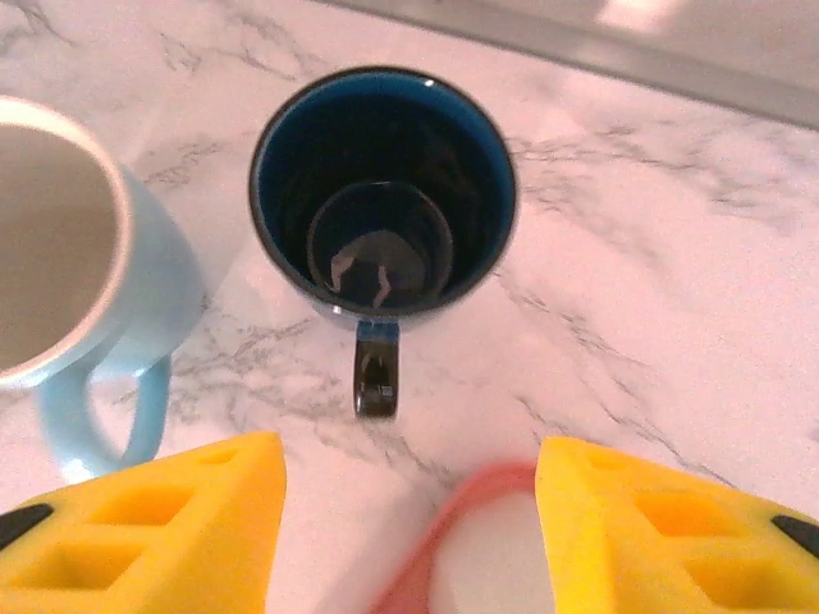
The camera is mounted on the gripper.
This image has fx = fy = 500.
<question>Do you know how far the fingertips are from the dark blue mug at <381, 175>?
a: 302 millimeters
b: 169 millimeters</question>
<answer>b</answer>
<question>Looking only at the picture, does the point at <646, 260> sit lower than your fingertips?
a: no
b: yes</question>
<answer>a</answer>
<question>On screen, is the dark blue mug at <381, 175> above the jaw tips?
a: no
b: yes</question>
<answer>b</answer>
